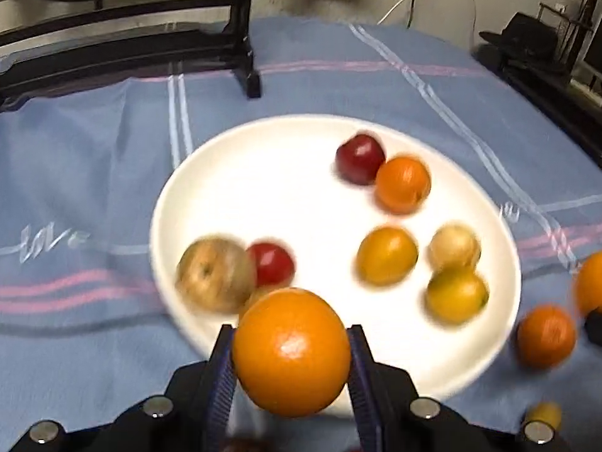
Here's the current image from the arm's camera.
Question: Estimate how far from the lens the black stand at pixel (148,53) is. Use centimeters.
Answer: Approximately 40.8 cm.

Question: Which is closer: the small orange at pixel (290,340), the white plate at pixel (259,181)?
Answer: The small orange.

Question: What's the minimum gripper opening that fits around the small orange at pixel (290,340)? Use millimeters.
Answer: Approximately 32 mm.

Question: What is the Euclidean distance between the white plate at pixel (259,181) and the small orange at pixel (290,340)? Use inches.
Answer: Approximately 8.7 in.

